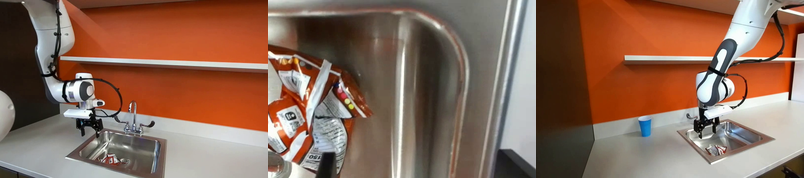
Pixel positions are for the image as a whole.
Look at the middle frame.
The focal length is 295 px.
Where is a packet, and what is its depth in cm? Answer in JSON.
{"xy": [308, 112], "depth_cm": 27.0}
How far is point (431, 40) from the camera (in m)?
0.232
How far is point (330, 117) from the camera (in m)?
0.310
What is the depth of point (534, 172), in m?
0.127
